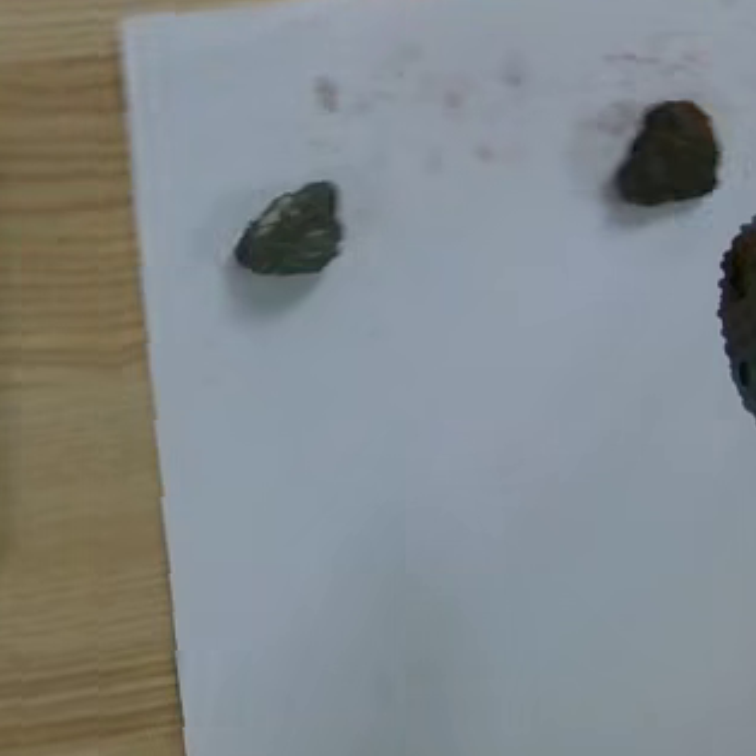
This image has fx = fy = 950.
> To lose sight of the white paper at <495, 550> as quickly as possible by panning, which way should the camera go, left or right?
left
> Which way, left or right, is the correct direction to pan the camera to centre the white paper at <495, 550>?
right
